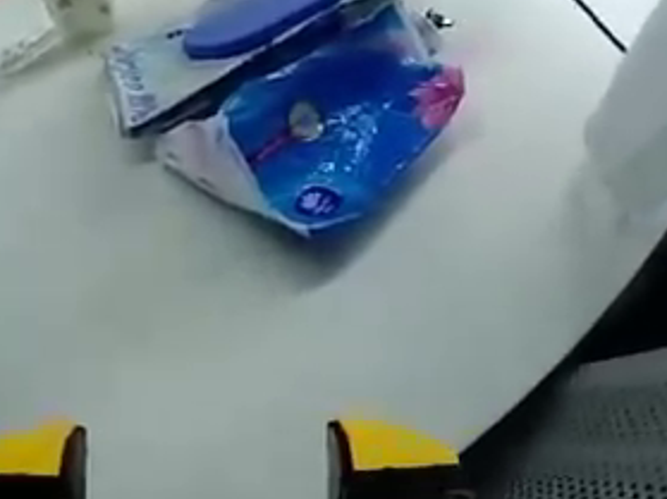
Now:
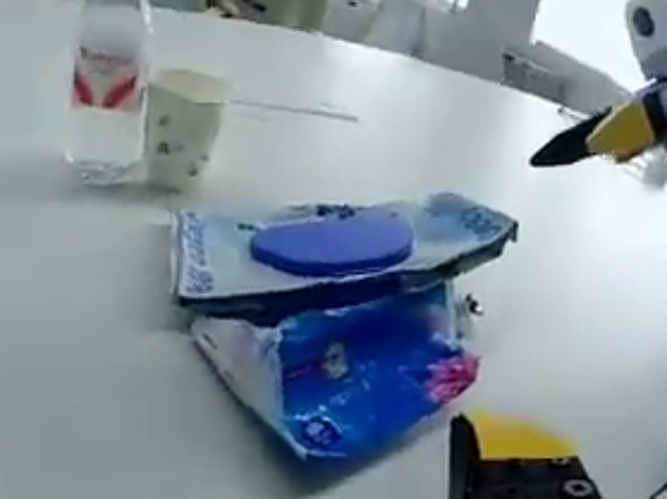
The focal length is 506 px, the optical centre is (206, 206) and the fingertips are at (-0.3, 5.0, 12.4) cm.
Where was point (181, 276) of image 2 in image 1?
[122, 109]
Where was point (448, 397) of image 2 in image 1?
[443, 119]
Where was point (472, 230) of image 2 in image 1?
out of view
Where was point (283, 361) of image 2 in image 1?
[242, 144]
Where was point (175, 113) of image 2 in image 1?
out of view
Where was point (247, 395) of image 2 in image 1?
[228, 193]
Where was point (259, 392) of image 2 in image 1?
[235, 185]
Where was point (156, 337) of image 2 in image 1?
[128, 177]
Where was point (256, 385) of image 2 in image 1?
[230, 179]
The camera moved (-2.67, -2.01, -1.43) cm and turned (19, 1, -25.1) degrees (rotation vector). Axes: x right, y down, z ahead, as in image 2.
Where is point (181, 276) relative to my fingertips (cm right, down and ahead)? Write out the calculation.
Same point in image 1: (122, 109)
Lens distortion: small
Without the rotation = (122, 109) rotated by (-19, -1, 25.1) degrees = (127, 245)
Parallax in x = 127 - 181 = -54 px
Pixels from centre = 127 - 206 = -79 px
Depth = (focal length * move right - pixels from centre * move ahead) / parallax = (506 * (-2.67) - (-79) * (-1.43)) / (-54) = (-1351.02 - 112.97) / (-54) = -1463.99 / (-54) = 27.1 cm
Right of the camera = (x - centre x) * depth / focal length = (181 - 206) * 27.1 / 506 = -1.3 cm
Down from the camera = (y - centre y) * depth / focal length = (276 - 206) * 27.1 / 506 = 3.7 cm
Offset = (right, down, depth) - fingertips = (-1.3, 3.7, 27.1) - (-0.3, 5.0, 12.4) = (-1.0, -1.3, 14.7) cm
If I closed now, would that point be between the fingertips? no
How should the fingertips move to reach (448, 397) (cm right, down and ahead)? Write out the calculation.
Same point in image 1: (443, 119)
Lens distortion: too large to triangulate
Estimated depth ≈ 23.3 cm
Right of the camera ≈ 12.9 cm
Down from the camera ≈ 10.2 cm
Offset = (right, down, depth) - fingertips = (12.9, 10.2, 23.3) - (-0.3, 5.0, 12.4) = (13.2, 5.2, 10.9) cm
If I closed now, would that point be between the fingertips? no
